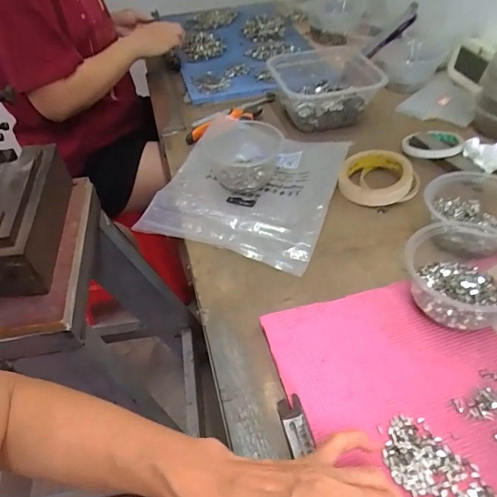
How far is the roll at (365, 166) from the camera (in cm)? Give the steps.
Endpoints: (338, 179), (413, 179)
Real span ~ 10.6 cm
Span in pixels = 413 - 338 = 75 px
Focal length ~ 410 px
Depth = focal length * real span / span in pixels = 410 * 10.6 / 75 = 57.9 cm
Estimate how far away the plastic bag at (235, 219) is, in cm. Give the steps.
Endpoints: (154, 196), (317, 241)
Real span ~ 24.2 cm
Span in pixels = sqrt((317 - 154)**2 + (241 - 196)**2) = 169 px
Depth = focal length * real span / span in pixels = 410 * 24.2 / 169 = 58.7 cm
